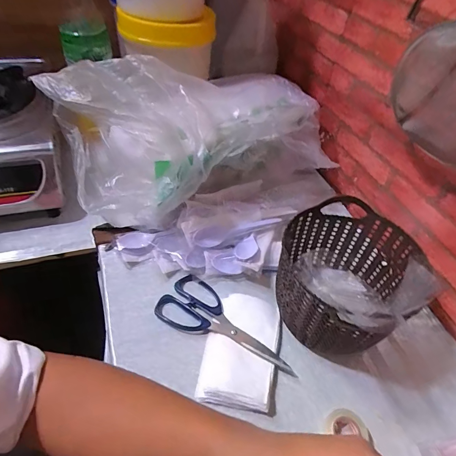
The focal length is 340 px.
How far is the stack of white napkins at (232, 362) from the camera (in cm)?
40.4
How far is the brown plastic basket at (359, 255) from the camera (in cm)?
41.9
